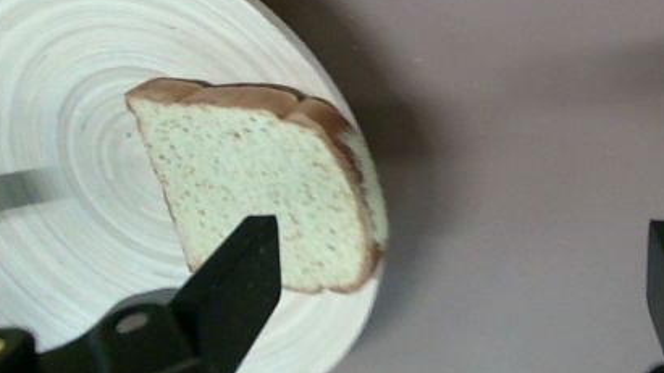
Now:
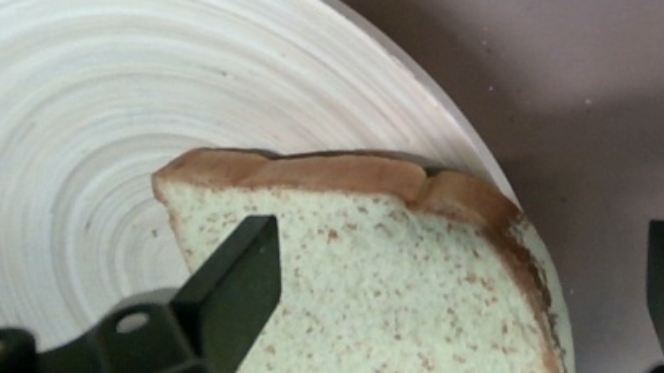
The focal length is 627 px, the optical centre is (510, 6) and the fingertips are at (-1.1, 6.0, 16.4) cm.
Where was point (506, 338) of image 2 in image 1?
[336, 202]
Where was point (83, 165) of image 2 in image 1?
[79, 85]
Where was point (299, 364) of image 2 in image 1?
[220, 222]
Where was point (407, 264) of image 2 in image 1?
[280, 154]
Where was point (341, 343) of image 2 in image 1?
[244, 207]
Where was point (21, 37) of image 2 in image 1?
out of view
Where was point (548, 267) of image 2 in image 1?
[365, 160]
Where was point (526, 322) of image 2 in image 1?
[346, 191]
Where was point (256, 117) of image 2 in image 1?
[193, 57]
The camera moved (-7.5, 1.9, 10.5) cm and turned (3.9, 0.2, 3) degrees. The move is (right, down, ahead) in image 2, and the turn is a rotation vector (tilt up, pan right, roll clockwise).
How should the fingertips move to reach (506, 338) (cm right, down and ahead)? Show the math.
Match in image 1: (336, 202)
Lens distortion: small
With the camera's turn undone = (336, 202) rotated by (-3.9, -0.2, -3) degrees = (341, 259)
Parallax in x = 341 - 506 = -165 px
Pixels from centre = 341 - 510 = -169 px
Depth = (focal length · move right - pixels from centre · move ahead) / parallax = (627 · (-7.5) - (-169) · 10.5) / (-165) = (-4702.5 - (-1774.5)) / (-165) = -2928 / (-165) = 17.7 cm
Right of the camera = (x - centre x) · depth / focal length = (506 - 510) · 17.7 / 627 = -0.1 cm
Down from the camera = (y - centre y) · depth / focal length = (338 - 6) · 17.7 / 627 = 9.4 cm
Offset = (right, down, depth) - fingertips = (-0.1, 9.4, 17.7) - (-1.1, 6.0, 16.4) = (1.0, 3.4, 1.3) cm
Between the fingers? no
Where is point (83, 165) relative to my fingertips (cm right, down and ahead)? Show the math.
Match in image 1: (79, 85)
Lens distortion: small, but the parallax is too slight for a reliable depth
Depth by eye ≈ 24.1 cm
Right of the camera ≈ -16.6 cm
Down from the camera ≈ 6.2 cm
Offset = (right, down, depth) - fingertips = (-16.6, 6.2, 24.1) - (-1.1, 6.0, 16.4) = (-15.5, 0.2, 7.7) cm
Between the fingers? no
